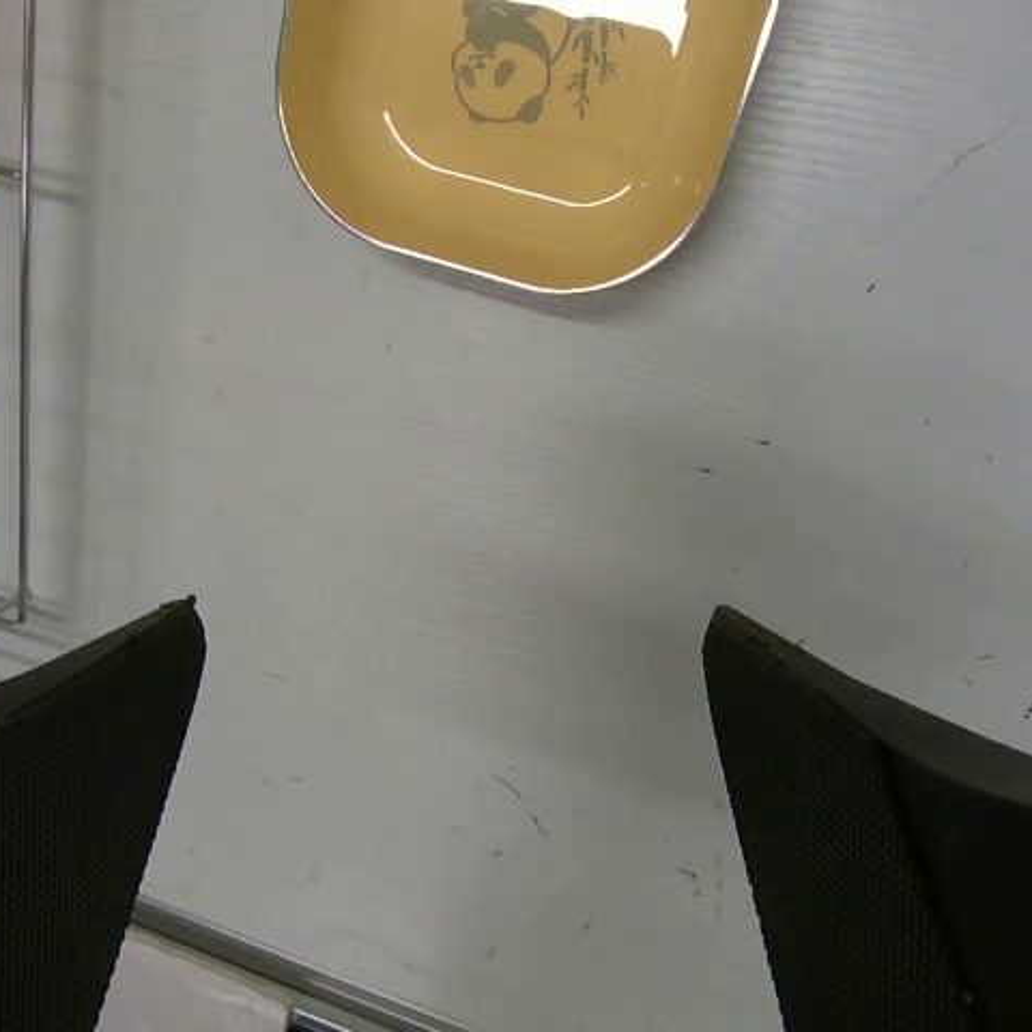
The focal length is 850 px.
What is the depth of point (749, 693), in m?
0.124
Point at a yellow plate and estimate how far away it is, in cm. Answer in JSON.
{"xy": [525, 145], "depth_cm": 28.4}
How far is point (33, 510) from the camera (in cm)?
39.0
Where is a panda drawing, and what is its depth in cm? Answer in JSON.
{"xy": [502, 65], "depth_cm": 27.9}
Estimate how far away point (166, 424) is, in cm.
35.9
